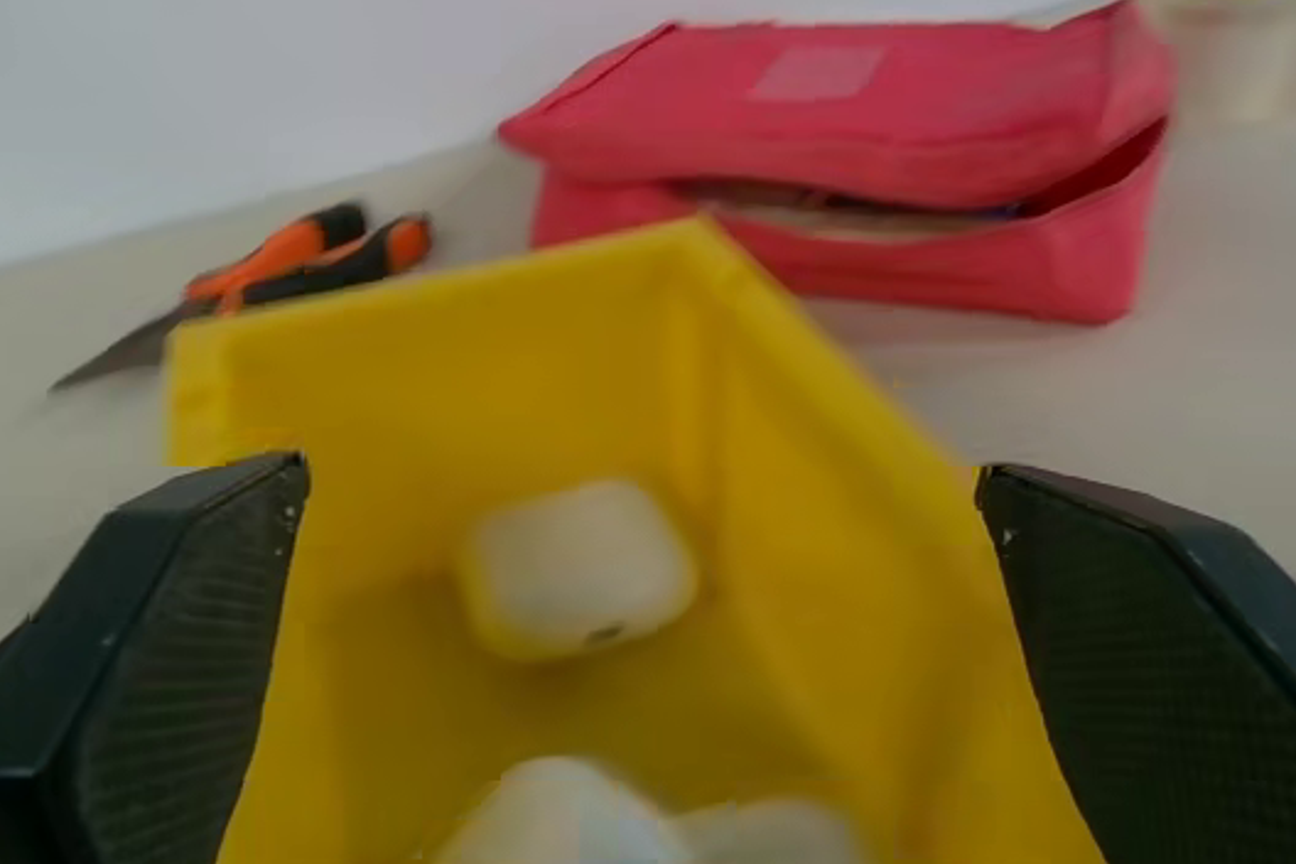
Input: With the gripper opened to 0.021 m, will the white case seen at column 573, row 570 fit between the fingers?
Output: no
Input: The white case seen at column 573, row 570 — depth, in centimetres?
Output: Approximately 21.8 cm.
